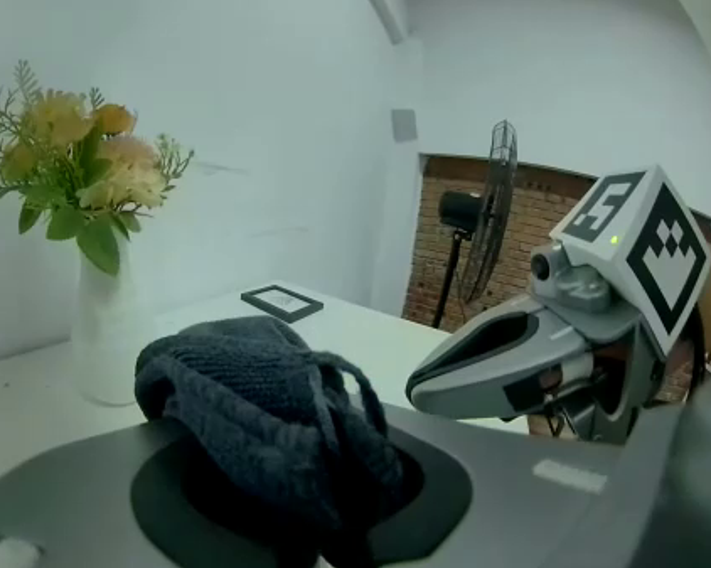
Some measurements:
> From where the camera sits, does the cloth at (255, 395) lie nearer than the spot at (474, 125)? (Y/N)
Y
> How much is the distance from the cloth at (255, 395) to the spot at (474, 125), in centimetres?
roughly 184.8 centimetres
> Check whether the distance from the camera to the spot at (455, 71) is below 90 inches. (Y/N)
Y
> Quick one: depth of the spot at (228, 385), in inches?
It's about 2.8 inches away.
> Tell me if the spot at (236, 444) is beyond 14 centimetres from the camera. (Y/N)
N
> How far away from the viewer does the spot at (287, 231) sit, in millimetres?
707 millimetres.
